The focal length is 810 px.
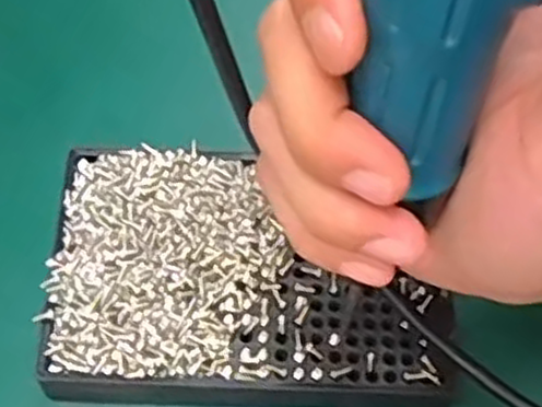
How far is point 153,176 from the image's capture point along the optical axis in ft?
0.945

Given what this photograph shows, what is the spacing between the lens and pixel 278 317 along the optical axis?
0.280m

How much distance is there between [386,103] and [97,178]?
14.4cm

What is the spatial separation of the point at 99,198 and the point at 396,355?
0.116 m

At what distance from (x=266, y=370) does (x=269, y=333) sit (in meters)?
0.013

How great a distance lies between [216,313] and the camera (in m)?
0.277

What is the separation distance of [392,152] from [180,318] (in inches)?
4.66

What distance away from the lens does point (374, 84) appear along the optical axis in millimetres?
175

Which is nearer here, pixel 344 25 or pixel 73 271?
pixel 344 25

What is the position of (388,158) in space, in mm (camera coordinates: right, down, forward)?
(26, -10, 180)

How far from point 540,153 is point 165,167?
0.500 ft

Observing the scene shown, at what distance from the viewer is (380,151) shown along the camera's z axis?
0.180m

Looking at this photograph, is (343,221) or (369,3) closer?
(369,3)

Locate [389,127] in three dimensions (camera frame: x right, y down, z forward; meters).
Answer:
(0.026, -0.017, 0.181)

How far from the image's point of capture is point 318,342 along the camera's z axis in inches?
10.91

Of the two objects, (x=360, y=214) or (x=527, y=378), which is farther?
(x=527, y=378)

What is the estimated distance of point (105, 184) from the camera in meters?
0.286

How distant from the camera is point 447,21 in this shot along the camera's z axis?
157mm

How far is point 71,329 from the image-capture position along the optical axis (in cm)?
26.5

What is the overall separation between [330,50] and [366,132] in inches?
0.87

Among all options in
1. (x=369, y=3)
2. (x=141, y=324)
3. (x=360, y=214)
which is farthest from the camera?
(x=141, y=324)

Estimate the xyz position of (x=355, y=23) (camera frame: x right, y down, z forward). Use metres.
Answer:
(0.017, -0.036, 0.165)

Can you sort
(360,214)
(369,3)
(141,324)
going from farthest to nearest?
(141,324) → (360,214) → (369,3)
